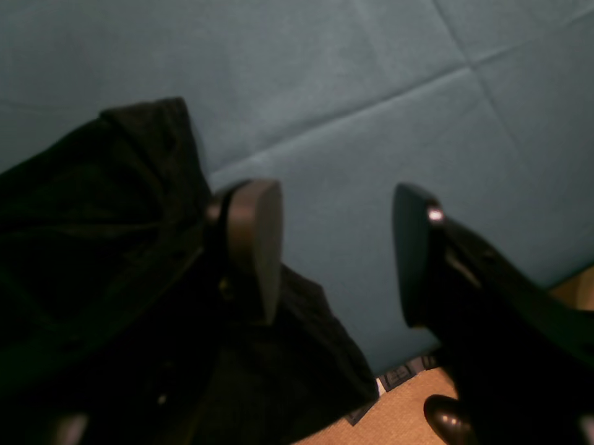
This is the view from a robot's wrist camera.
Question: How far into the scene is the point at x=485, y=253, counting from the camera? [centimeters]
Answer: Roughly 7.3 cm

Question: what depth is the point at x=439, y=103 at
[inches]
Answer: Roughly 9.9 in

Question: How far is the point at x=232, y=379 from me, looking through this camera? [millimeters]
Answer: Roughly 214 mm

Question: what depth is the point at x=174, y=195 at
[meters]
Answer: Roughly 0.214 m

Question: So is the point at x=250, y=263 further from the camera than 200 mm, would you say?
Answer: No

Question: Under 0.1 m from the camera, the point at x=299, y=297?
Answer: No

